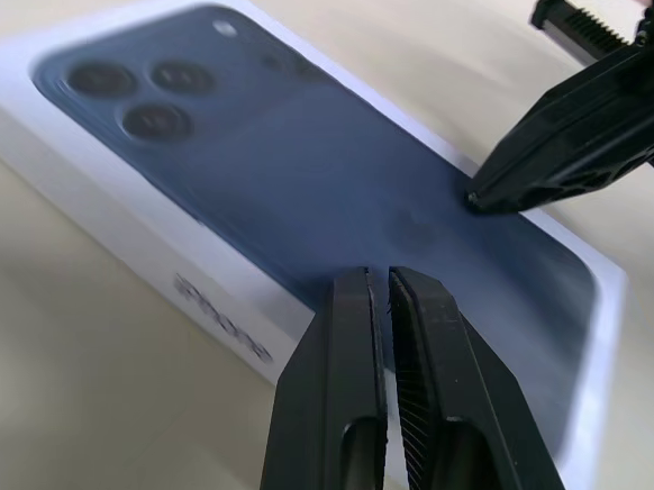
(1) Which is nearer in depth, the spot at pixel <374, 115> or the lid located at <259, 152>?
(A) the lid located at <259, 152>
(B) the spot at pixel <374, 115>
Solution: A
(2) Is the spot at pixel <479, 284> less than 200 mm from the camera?
(A) Yes
(B) No
Solution: A
(3) Please give distance of the lid located at <259, 152> from the spot at pixel <206, 170>. I need it in millimetres.
Solution: 16 mm
(4) distance from camera to the spot at pixel <144, 312>?
(A) 171 mm
(B) 72 mm
(C) 46 mm
(D) 111 mm
Solution: D
(5) Distance between the spot at pixel <18, 332> and the spot at pixel <107, 66> please
(A) 72 mm
(B) 119 mm
Solution: A
(6) What's the z-distance of the spot at pixel <107, 66> from the camera?
(A) 85 mm
(B) 121 mm
Solution: B
